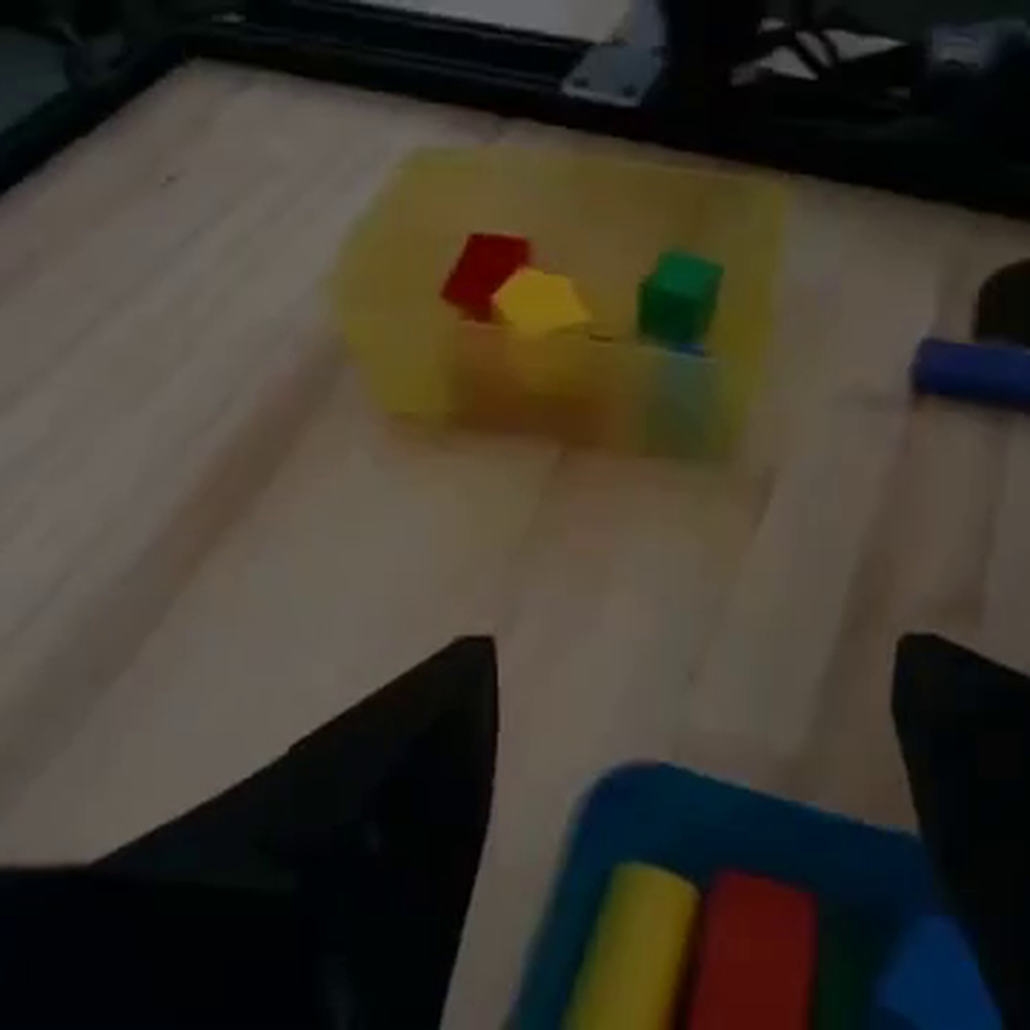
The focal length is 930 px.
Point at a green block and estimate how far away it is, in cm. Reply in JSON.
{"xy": [679, 296], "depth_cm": 42.3}
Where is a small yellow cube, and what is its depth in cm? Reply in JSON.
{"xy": [539, 304], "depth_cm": 38.8}
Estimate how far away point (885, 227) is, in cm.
50.7
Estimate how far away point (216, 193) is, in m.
0.546
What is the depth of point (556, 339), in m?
0.376
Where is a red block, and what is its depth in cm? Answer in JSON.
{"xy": [756, 957], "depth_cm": 24.6}
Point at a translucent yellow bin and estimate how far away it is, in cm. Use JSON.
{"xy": [596, 387], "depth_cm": 39.1}
